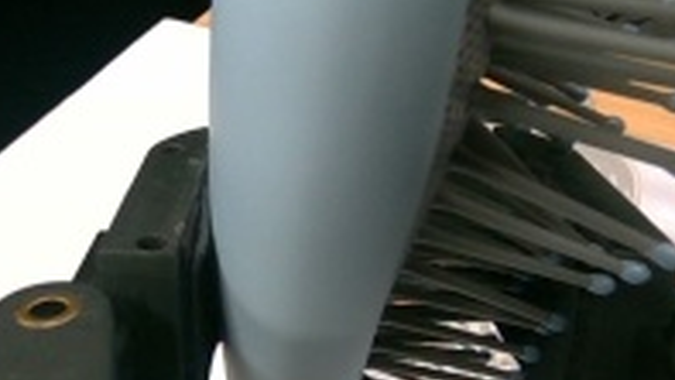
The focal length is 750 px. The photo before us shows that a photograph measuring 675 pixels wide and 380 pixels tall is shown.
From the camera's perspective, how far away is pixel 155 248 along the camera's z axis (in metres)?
0.078

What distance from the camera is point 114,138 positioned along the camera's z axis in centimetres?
54.6

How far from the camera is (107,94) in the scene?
594 millimetres

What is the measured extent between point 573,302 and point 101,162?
0.488 m

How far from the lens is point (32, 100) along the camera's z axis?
1261mm

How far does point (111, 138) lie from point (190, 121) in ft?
0.211

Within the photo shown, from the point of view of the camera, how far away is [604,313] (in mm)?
80

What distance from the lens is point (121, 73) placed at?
0.611 meters

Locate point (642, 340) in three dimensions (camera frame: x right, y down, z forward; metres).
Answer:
(0.032, 0.016, 0.081)

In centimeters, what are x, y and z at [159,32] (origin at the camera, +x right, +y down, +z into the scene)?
(-15.7, -13.8, 64.2)

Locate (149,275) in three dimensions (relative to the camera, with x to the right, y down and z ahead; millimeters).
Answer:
(-19, 9, 75)

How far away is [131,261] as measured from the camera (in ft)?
0.246

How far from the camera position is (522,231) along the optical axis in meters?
0.079

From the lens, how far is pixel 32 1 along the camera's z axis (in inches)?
47.42

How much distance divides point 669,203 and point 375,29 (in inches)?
13.98
